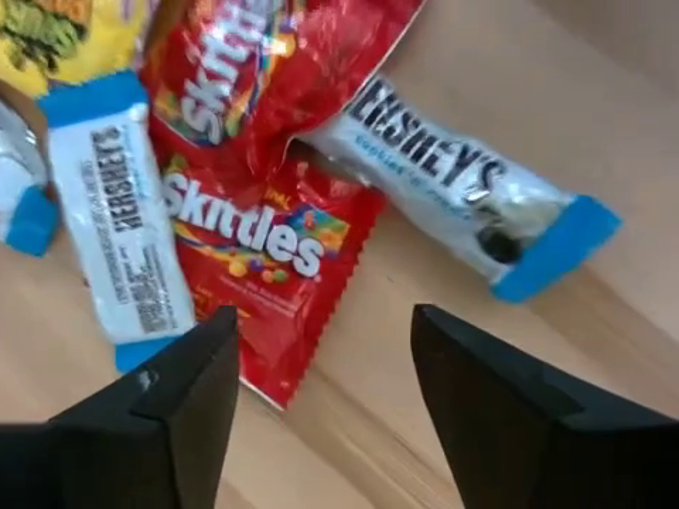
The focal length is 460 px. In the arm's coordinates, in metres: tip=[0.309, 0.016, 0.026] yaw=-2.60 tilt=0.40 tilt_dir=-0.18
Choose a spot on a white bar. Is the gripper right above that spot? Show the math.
White bar: at (128, 232)
Going straight down, the gripper lands at: (364, 302)
Gap right in the image ≈ -0.067 m
Gap up in the image ≈ 0.022 m
Image right, in the arm's axes = (cos(yaw), sin(yaw)) = (cos(-2.60), sin(-2.60)) = (-0.857, -0.516)
Image up, in the arm's axes = (-sin(yaw), cos(yaw)) = (0.516, -0.857)
Move = gap right * image right + gap up * image up = -0.067 * (-0.857, -0.516) + 0.022 * (0.516, -0.857) = (0.069, 0.016) m
Goal = tip + move = (0.309, 0.016) + (0.069, 0.016) = (0.378, 0.032) m
Length of the move = sqrt(0.069^2 + 0.016^2) = 0.071 m
Lined up (within 0.02 m)? 0.071 >= 0.02, so no
